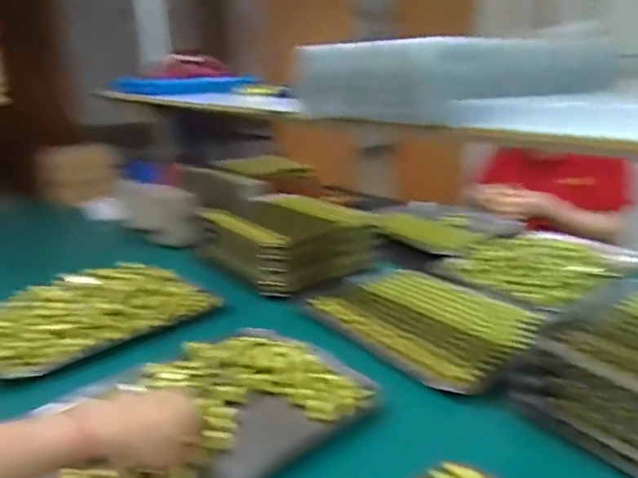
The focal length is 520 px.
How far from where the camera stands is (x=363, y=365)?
0.718 meters

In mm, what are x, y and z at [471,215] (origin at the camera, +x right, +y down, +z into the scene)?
(418, -64, 1421)

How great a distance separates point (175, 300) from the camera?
36.81 inches

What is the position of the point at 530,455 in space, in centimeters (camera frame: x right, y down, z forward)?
(24.4, 25.0, 59.7)

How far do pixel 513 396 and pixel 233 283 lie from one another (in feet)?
2.620

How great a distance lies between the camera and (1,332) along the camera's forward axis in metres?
0.814

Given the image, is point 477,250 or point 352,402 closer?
point 352,402

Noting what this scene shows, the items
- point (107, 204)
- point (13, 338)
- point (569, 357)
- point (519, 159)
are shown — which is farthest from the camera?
point (107, 204)

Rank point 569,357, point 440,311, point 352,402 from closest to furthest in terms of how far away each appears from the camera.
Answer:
point 569,357 → point 352,402 → point 440,311

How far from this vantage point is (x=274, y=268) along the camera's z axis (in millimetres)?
1072

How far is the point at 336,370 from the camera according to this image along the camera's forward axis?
0.689 m

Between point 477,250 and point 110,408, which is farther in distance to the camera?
point 477,250

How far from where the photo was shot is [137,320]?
2.904ft

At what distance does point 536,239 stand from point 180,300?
75.3 centimetres

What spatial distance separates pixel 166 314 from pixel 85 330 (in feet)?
0.468

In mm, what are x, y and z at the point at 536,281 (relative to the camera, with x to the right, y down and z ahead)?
(412, 81, 979)

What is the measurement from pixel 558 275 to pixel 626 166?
59.4 centimetres

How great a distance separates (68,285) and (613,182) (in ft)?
4.431

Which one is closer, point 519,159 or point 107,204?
point 519,159

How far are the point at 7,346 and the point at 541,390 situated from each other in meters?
0.743

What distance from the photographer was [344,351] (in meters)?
0.759

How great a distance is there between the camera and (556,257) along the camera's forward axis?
1.048 metres

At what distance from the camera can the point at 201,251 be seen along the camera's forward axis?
1295mm
